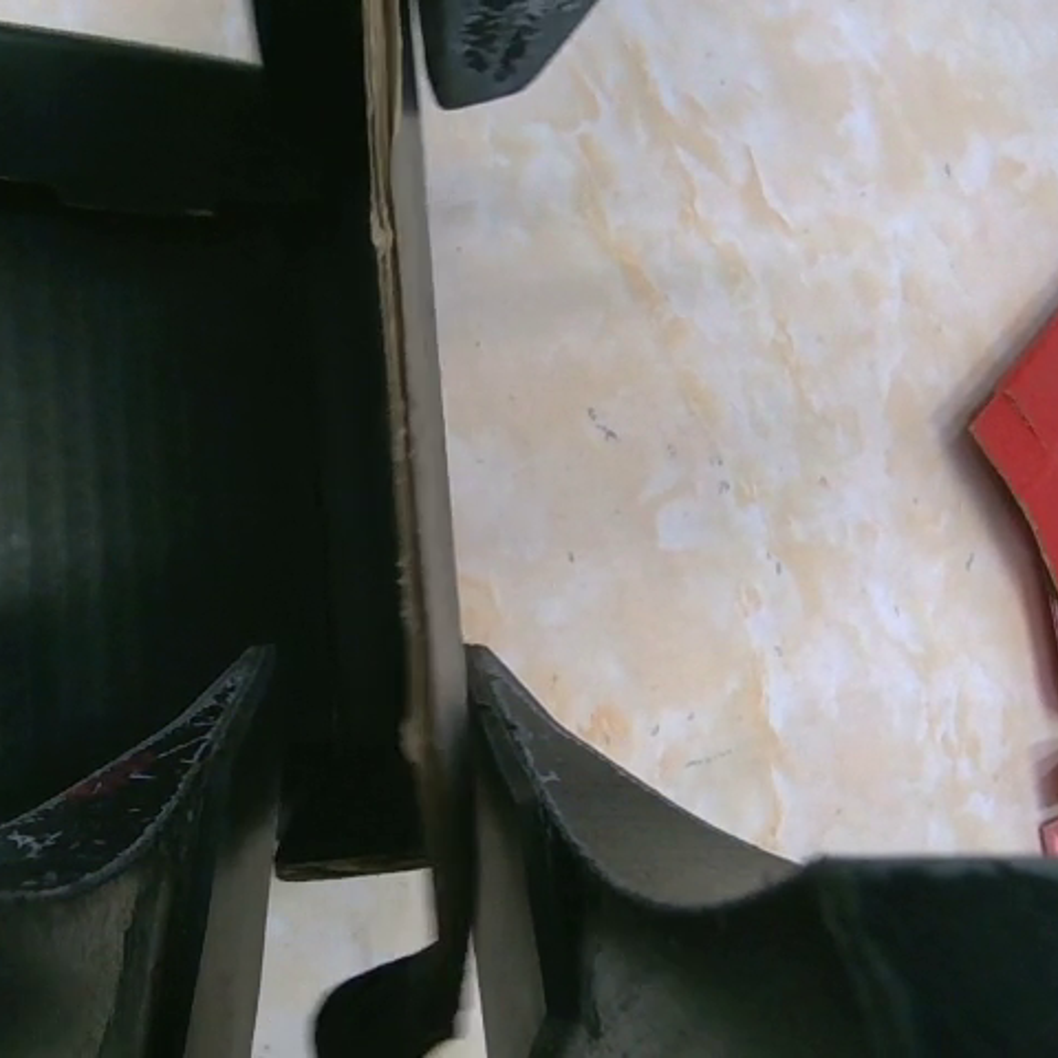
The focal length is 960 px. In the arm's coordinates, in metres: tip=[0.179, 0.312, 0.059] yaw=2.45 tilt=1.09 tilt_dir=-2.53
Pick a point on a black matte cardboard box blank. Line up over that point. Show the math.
Black matte cardboard box blank: pixel (177, 450)
Going straight down, the gripper lands at: (263, 670)
Gap right in the picture ≈ -0.019 m
Gap up in the picture ≈ 0.043 m
Picture right, in the arm's axes = (cos(yaw), sin(yaw)) = (cos(2.45), sin(2.45)) = (-0.770, 0.638)
Picture up, in the arm's axes = (-sin(yaw), cos(yaw)) = (-0.638, -0.770)
Move = gap right × picture right + gap up × picture up = -0.019 × (-0.770, 0.638) + 0.043 × (-0.638, -0.770) = (-0.013, -0.045) m
New position = tip + move = (0.179, 0.312) + (-0.013, -0.045) = (0.166, 0.267) m
Distance to move = √((-0.013)² + (-0.045)²) = 0.047 m
Lined up already (within 0.02 m)? 0.047 ≥ 0.02, so no
